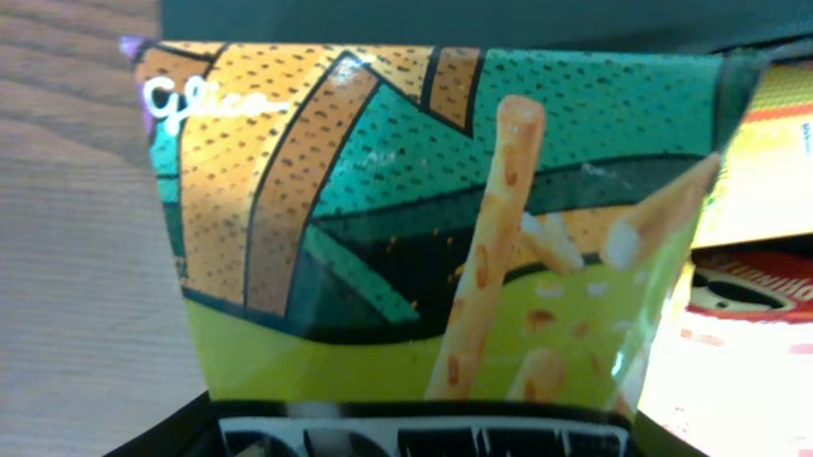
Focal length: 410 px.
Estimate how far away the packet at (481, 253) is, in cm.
5.3
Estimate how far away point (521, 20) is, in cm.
15.5
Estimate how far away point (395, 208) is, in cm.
5.0
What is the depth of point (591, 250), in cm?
5.2
